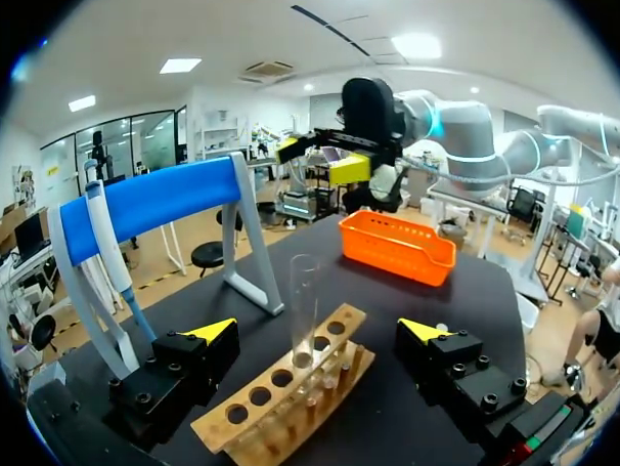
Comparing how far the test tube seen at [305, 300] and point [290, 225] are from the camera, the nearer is the test tube seen at [305, 300].
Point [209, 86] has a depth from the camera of 3616 millimetres.
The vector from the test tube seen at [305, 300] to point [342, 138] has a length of 220 millimetres.
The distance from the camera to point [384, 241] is 459 millimetres.
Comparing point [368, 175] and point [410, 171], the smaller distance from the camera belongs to point [368, 175].
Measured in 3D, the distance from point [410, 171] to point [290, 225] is 2390 millimetres.
